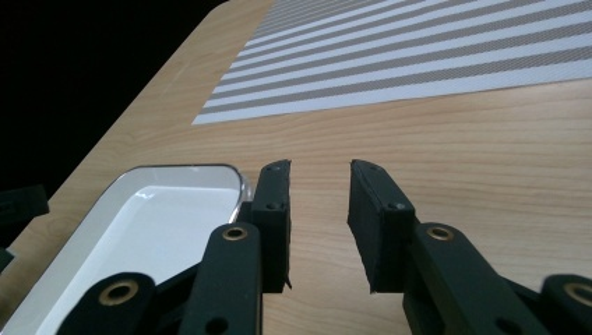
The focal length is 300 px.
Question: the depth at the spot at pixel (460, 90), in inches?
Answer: Depth: 7.4 inches.

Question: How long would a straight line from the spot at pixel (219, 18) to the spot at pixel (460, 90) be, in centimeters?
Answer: That's roughly 45.9 centimeters.

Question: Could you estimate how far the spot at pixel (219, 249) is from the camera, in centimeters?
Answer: Roughly 6.4 centimeters from the viewpoint.

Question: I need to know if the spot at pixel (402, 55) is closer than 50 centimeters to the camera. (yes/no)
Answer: yes

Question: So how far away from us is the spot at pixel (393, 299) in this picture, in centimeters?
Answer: It's 13.3 centimeters away.

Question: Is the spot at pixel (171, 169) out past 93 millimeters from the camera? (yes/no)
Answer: yes

